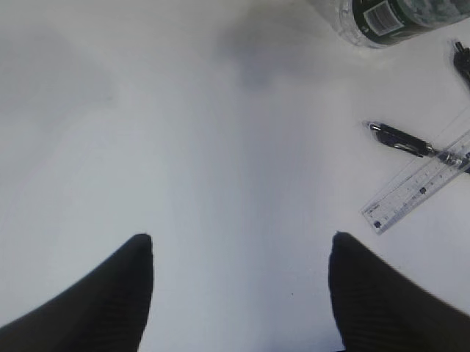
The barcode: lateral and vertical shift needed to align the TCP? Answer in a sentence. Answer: Move 3.8 in right and 2.9 in up to align with the barcode.
